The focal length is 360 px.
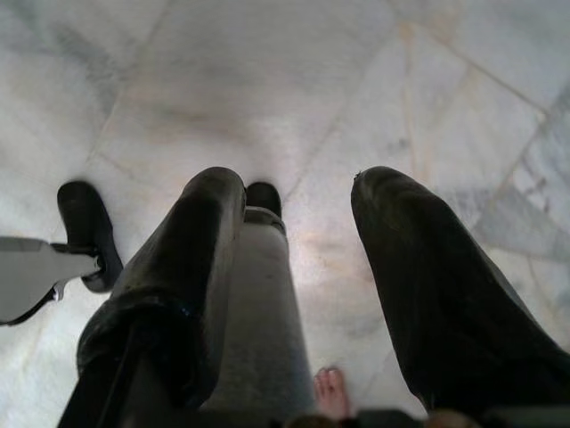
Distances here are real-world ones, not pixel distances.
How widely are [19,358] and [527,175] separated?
0.954 metres

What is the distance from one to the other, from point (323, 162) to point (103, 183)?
36.7 cm

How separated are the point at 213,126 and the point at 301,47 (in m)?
0.187

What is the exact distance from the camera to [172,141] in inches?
23.00

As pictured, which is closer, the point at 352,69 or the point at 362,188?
the point at 362,188

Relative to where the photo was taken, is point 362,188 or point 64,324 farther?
point 64,324

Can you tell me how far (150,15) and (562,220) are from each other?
2.596 ft

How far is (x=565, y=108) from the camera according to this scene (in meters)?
0.612

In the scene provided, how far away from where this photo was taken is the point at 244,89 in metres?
0.574

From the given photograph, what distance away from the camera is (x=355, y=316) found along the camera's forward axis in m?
0.650

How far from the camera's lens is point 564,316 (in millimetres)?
686

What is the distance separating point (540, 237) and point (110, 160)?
76.8 cm

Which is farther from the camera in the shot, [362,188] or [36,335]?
[36,335]

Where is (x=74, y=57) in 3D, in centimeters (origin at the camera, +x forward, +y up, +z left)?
(56.2, 23.7, 32.9)

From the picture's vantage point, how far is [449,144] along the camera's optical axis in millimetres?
613

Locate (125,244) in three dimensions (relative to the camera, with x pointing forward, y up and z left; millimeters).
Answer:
(611, -61, 271)

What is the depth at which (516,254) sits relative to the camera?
2.163 feet

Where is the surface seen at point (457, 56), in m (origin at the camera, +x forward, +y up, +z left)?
(0.582, 0.247, -0.282)

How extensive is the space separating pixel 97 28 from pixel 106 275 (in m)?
0.388

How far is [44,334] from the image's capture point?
0.628 metres

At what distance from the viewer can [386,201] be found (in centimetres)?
7.8
